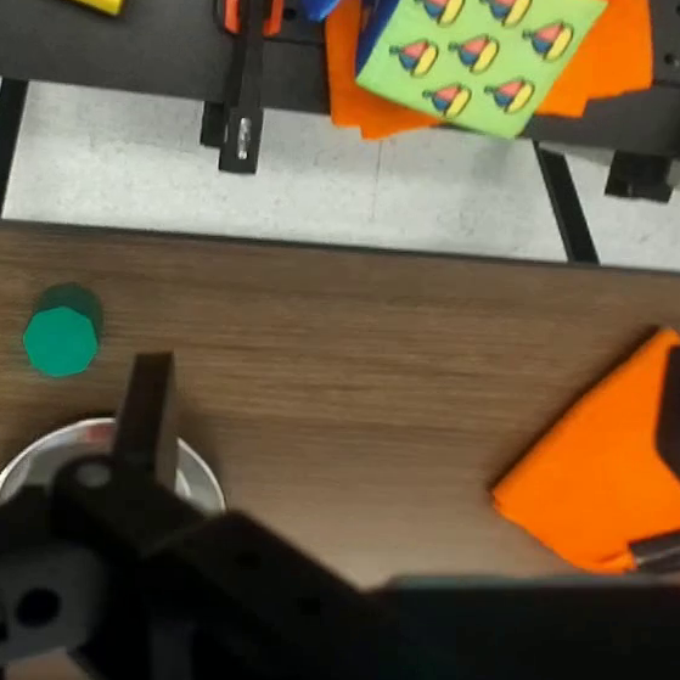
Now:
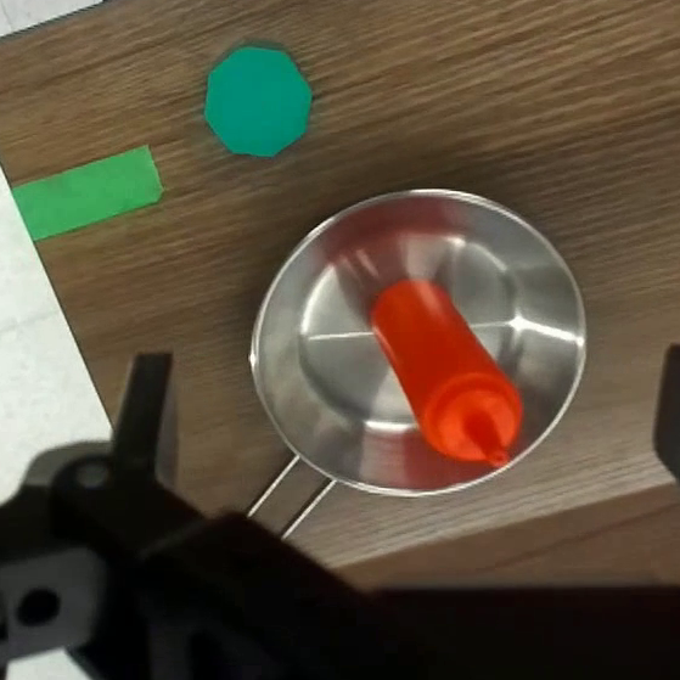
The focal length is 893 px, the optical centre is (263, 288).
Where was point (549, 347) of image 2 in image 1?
hidden
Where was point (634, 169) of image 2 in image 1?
[292, 451]
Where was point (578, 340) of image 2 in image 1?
hidden
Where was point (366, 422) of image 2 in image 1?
hidden
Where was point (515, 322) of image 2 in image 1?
hidden
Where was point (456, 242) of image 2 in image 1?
hidden
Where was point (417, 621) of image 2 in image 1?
on the gripper
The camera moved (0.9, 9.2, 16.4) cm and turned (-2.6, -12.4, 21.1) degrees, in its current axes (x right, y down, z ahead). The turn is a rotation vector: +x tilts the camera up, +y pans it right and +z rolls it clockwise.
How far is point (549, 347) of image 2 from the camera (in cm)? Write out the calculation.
In image 1: hidden, so can't triangulate
Depth by eye ≈ 38.1 cm
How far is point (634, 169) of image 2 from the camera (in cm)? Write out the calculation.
In image 1: (292, 451)
Lens distortion: small
Without the rotation = (292, 451) rotated by (2.6, 12.4, -21.1) degrees = (537, 358)
Shift in y = 358 - 169 = 189 px
Pixels from centre = 358 - 288 = 70 px
Depth = (focal length * move down - pixels from centre * move ahead) / shift = (893 * 9.2 - 70 * 16.4) / 189 = (8215.6 - 1148) / 189 = 7067.6 / 189 = 37.4 cm
